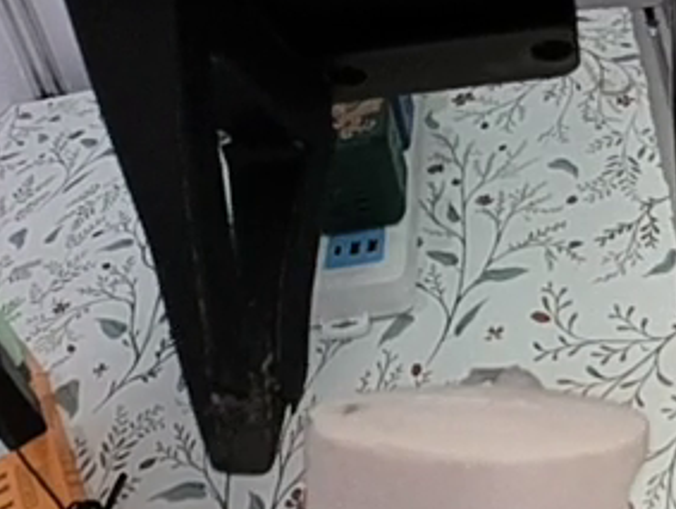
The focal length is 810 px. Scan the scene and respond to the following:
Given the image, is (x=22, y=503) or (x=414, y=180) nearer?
(x=22, y=503)

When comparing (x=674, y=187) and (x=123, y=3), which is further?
(x=674, y=187)

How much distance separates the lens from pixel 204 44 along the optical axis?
0.115 meters

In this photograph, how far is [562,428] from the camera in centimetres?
7.2

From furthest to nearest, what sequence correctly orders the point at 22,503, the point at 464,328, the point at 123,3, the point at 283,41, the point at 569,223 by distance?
the point at 569,223
the point at 464,328
the point at 22,503
the point at 283,41
the point at 123,3

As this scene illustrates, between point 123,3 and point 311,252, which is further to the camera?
point 311,252

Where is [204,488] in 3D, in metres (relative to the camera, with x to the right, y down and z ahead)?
(-0.068, 0.116, 0.393)

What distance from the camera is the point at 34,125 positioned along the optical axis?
2.777 ft

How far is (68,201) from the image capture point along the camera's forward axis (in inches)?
26.73

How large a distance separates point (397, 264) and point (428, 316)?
0.033m

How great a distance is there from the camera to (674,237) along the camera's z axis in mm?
432

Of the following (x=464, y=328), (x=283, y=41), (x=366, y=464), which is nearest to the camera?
(x=366, y=464)

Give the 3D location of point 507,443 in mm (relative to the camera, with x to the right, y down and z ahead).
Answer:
(14, 17, 69)

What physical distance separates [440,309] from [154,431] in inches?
6.74

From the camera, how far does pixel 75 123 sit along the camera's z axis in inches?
32.21

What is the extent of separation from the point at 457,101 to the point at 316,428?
22.55 inches

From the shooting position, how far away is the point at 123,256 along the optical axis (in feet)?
1.912

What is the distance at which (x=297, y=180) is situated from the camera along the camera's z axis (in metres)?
0.148

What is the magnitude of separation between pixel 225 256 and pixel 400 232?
351mm

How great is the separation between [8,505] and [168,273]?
323mm

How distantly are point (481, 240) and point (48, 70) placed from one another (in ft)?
2.266

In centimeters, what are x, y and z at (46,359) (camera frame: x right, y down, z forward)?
(-19.1, 7.1, 51.1)

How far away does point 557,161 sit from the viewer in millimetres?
525
